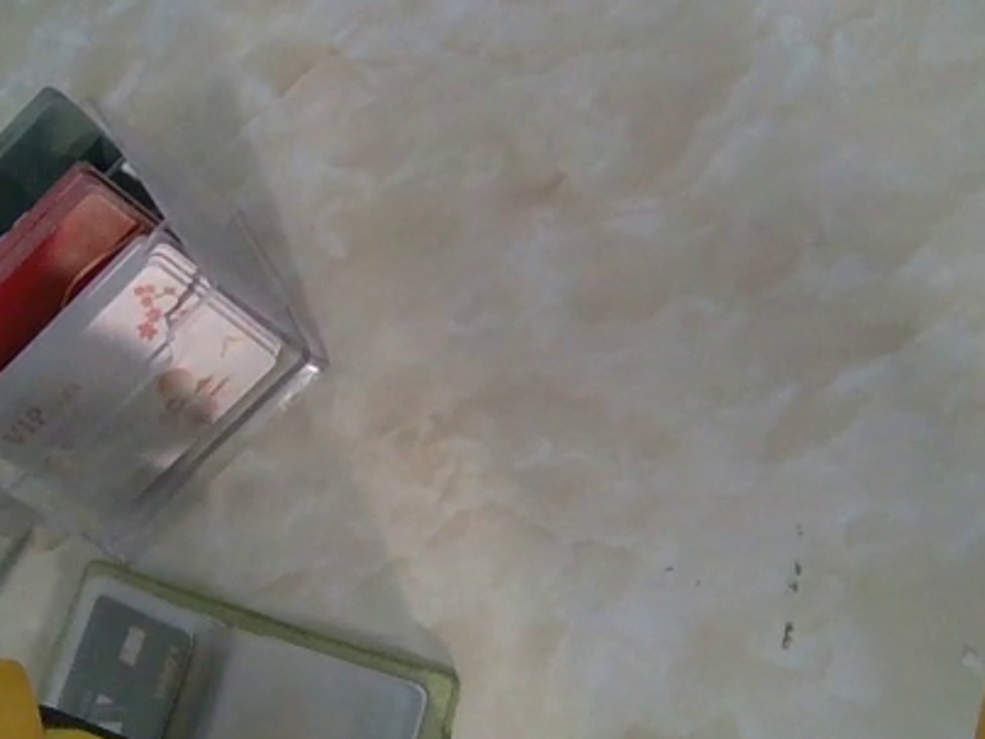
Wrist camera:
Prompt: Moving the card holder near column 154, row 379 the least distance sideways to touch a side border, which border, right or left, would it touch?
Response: left

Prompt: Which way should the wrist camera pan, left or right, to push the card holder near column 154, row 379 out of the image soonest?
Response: right

